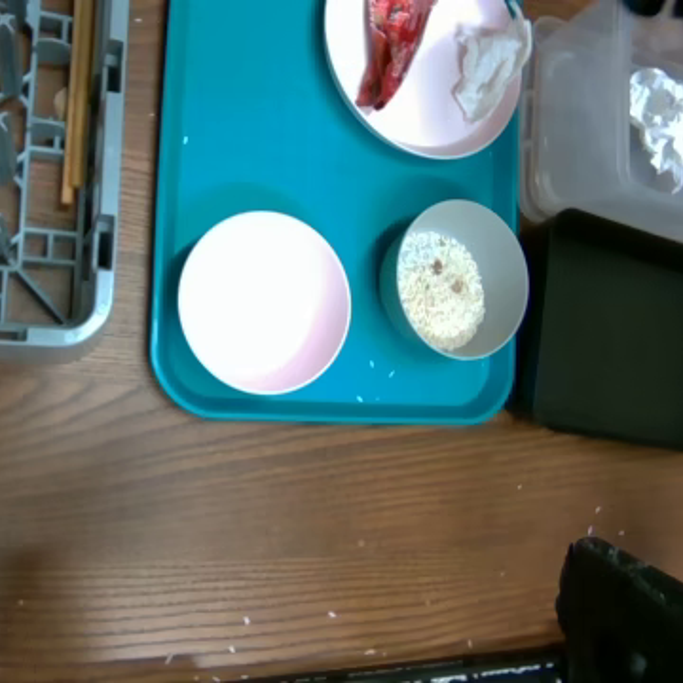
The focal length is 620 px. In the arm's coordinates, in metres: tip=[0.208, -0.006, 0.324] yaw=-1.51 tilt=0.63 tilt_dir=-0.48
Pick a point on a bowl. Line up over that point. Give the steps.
Bowl: at (262, 293)
Where the gripper would land: (87, 425)
Offset right in the picture: about 0.113 m
Offset up in the picture: about 0.092 m
Picture right, in the arm's axes = (cos(yaw), sin(yaw)) = (cos(-1.51), sin(-1.51)) = (0.061, -0.998)
Picture up, in the arm's axes = (-sin(yaw), cos(yaw)) = (0.998, 0.061)
Move = offset right * picture right + offset up * picture up = 0.113 * (0.061, -0.998) + 0.092 * (0.998, 0.061) = (0.099, -0.107) m
Target = tip + move = (0.208, -0.006) + (0.099, -0.107) = (0.307, -0.113) m
Distance to move = sqrt(0.099^2 + (-0.107)^2) = 0.146 m
Already lined up (within 0.02 m)? 0.146 >= 0.02, so no
